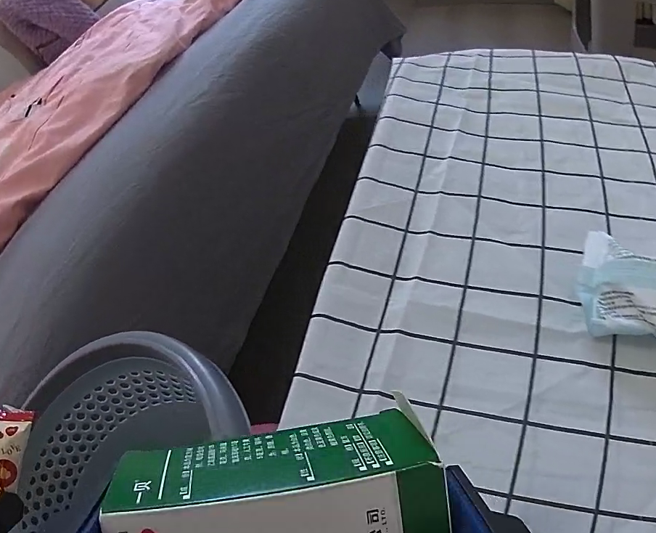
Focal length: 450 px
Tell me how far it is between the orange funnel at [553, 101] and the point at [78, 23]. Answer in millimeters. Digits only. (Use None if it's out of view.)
None

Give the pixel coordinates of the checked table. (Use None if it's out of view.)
[540, 171]

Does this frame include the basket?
yes

